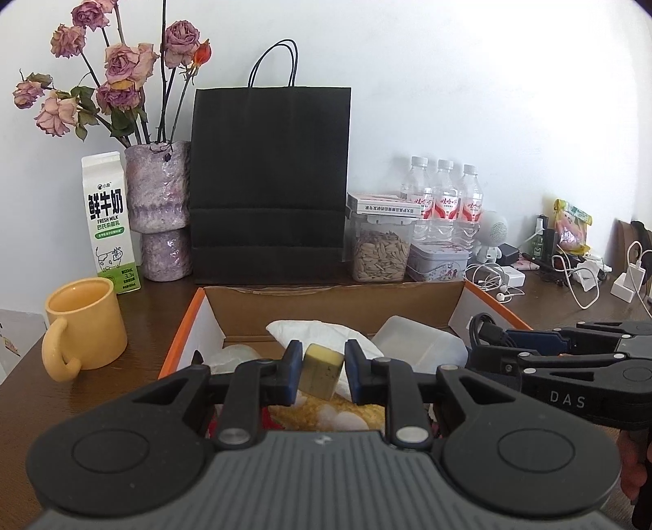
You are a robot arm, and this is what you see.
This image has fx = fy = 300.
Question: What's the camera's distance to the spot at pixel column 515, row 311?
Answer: About 437 mm.

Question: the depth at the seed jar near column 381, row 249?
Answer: About 505 mm.

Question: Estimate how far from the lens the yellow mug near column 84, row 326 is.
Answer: About 239 mm.

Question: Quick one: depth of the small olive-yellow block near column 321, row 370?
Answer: About 132 mm.

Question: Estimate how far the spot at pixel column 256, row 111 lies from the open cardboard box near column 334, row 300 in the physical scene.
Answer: About 313 mm.

